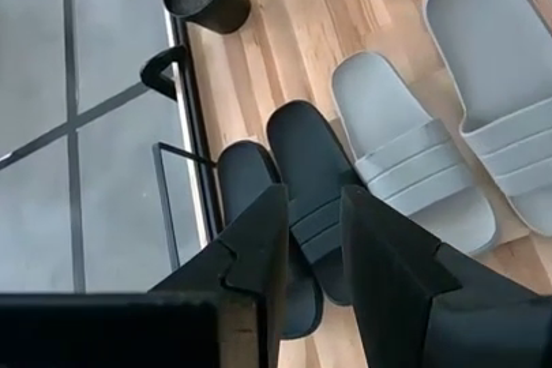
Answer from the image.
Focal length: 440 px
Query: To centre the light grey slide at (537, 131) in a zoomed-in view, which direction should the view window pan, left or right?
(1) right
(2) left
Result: 1
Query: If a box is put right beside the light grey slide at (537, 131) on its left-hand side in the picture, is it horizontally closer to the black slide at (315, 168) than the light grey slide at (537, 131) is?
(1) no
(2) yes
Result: 2
